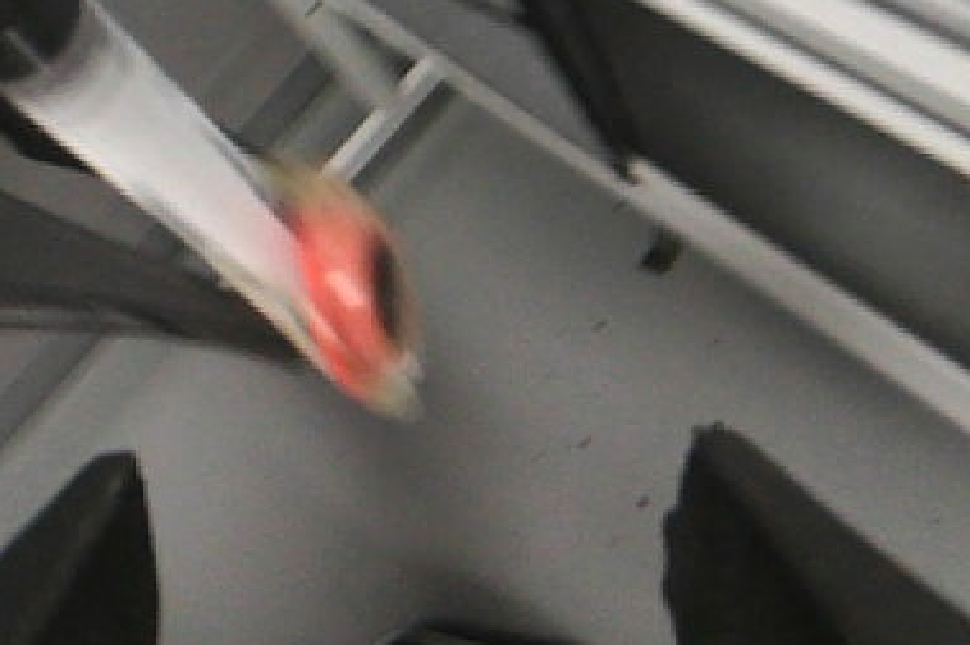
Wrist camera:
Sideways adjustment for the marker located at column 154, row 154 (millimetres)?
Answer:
Looks like 39 mm to the left.
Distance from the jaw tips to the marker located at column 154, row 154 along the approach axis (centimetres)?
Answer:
8 cm in the pointing direction.
